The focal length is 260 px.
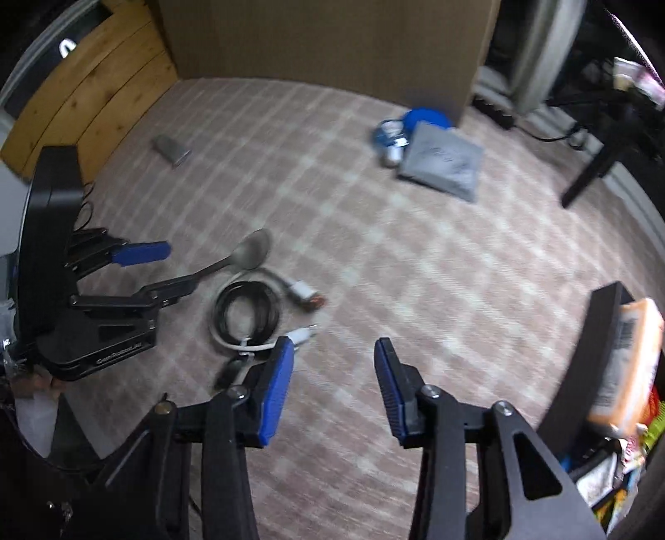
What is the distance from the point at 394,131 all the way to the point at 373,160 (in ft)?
0.11

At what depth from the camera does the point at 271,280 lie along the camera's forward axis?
0.610 feet

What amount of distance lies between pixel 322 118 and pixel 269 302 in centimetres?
18.5

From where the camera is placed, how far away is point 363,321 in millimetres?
170

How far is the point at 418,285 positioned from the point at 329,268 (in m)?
0.06

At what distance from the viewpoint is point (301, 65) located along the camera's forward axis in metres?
0.23

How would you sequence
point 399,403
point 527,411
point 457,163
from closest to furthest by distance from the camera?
point 399,403, point 527,411, point 457,163

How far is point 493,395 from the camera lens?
0.14 metres

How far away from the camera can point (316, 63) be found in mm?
220

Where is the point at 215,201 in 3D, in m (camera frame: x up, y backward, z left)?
(0.070, -0.213, 0.106)

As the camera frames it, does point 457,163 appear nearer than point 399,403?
No

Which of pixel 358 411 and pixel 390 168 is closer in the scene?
pixel 358 411

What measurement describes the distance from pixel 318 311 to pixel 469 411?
0.12m

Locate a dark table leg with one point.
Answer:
(594, 166)

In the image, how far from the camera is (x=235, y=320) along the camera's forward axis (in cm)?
18.1

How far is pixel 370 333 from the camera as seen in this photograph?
6.60 inches

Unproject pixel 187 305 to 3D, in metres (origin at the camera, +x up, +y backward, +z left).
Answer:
(-0.024, -0.191, 0.121)

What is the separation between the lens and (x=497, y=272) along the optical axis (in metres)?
0.17
